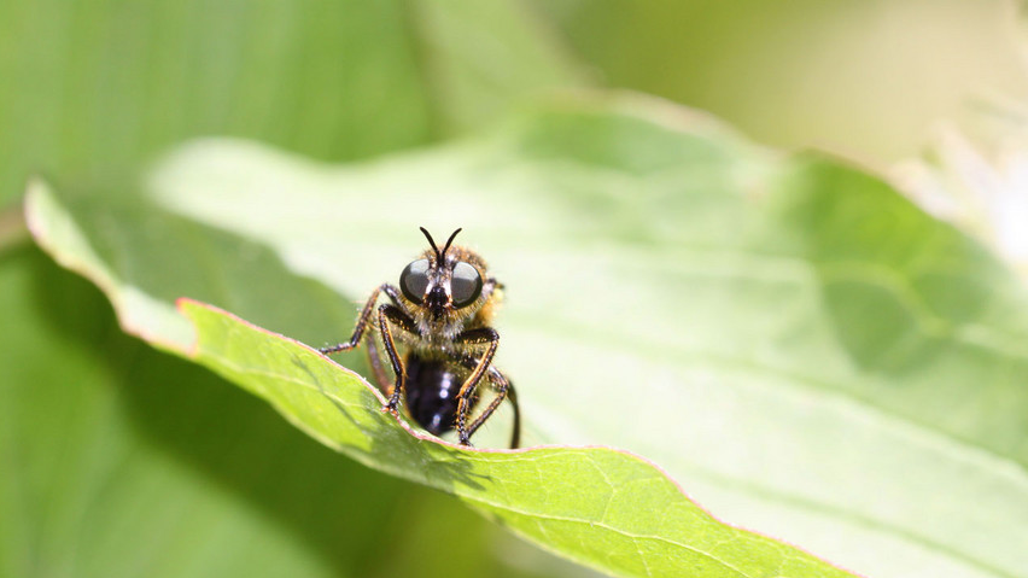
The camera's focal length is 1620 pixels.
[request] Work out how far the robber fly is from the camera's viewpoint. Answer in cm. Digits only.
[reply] 8.2
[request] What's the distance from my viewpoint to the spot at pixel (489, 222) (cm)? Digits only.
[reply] 9.7
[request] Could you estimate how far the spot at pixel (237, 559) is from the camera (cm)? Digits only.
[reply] 10.1
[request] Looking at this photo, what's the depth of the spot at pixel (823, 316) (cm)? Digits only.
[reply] 9.0
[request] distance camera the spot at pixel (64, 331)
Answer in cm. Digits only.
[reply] 9.4
